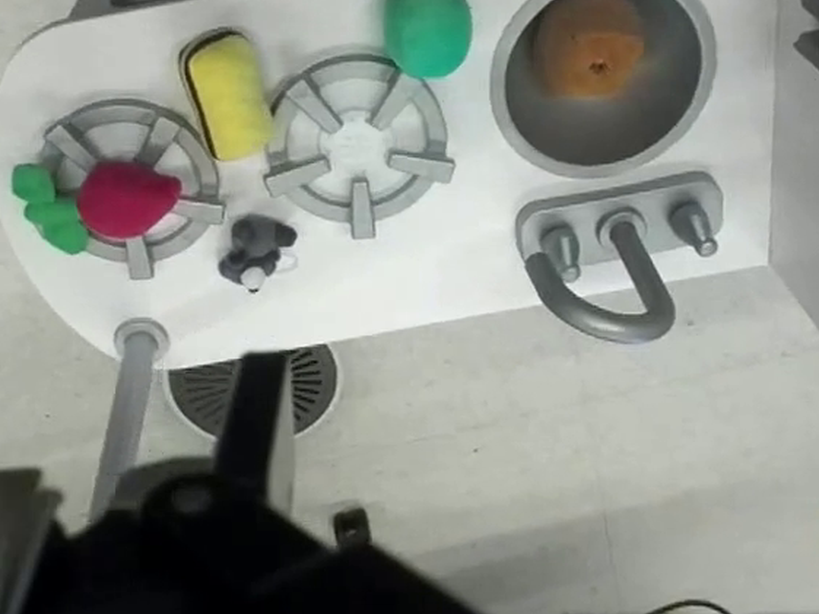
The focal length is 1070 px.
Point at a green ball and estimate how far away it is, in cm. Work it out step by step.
Location: (428, 24)
Edge pixels: (383, 26), (472, 26)
Apparent size = 472 − 383 = 89 px
Real size ≈ 6.1 cm
Depth = focal length × real size ÷ apparent size = 1070 × 6.1 ÷ 89 = 73.3 cm
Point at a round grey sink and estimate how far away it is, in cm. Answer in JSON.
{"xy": [608, 136], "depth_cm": 82.0}
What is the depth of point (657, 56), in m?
0.802
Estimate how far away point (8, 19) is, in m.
1.196
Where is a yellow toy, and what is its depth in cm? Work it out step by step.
Location: (229, 98)
Edge pixels: (213, 37), (244, 159)
Apparent size = √((244 − 213)² + (159 − 37)²) = 126 px
Real size ≈ 8.6 cm
Depth = focal length × real size ÷ apparent size = 1070 × 8.6 ÷ 126 = 73.0 cm
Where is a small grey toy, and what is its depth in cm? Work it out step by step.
Location: (254, 251)
Edge pixels: (238, 283), (271, 218)
Apparent size = √((271 − 238)² + (283 − 218)²) = 73 px
Real size ≈ 5.6 cm
Depth = focal length × real size ÷ apparent size = 1070 × 5.6 ÷ 73 = 82.1 cm
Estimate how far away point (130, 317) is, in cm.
86.7
